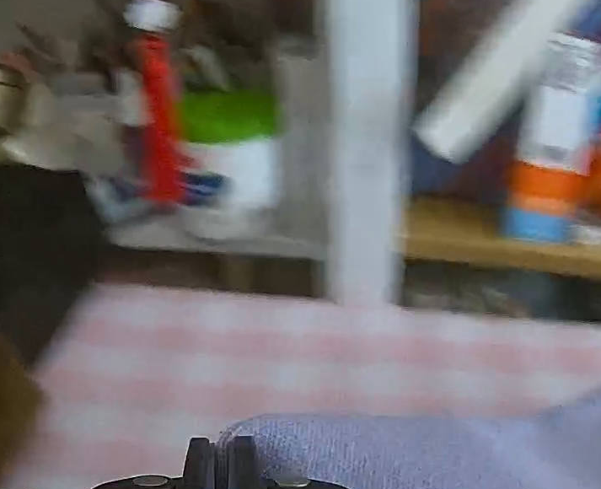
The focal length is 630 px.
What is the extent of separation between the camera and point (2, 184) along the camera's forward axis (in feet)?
1.35

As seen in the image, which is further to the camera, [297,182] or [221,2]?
[221,2]

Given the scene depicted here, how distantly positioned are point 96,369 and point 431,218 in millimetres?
250

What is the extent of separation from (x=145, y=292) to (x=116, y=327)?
0.04m

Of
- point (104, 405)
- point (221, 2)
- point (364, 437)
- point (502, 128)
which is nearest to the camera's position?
point (364, 437)

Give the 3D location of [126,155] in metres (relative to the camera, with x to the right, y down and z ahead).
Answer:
(-0.153, -0.081, 0.543)

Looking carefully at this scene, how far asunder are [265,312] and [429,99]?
171mm

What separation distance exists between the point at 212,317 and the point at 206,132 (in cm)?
13.8

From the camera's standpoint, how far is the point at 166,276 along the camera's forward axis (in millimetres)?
467

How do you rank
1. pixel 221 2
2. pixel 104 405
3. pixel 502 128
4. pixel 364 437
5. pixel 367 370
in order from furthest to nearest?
pixel 221 2, pixel 502 128, pixel 367 370, pixel 104 405, pixel 364 437

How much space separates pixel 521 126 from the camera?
40.0 cm

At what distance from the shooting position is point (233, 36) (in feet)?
1.84

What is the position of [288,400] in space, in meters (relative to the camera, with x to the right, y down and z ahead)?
(-0.006, 0.085, 0.337)

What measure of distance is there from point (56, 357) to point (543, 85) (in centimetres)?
34.9

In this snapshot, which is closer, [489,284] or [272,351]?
[272,351]

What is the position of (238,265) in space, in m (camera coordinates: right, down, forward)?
(-0.048, 0.016, 0.487)

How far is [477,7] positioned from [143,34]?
21.1 cm

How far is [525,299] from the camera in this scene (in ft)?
1.54

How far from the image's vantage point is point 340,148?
375mm

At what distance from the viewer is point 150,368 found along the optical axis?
0.36m

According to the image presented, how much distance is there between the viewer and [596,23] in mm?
397

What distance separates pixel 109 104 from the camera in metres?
0.55

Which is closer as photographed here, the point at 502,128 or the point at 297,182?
the point at 502,128
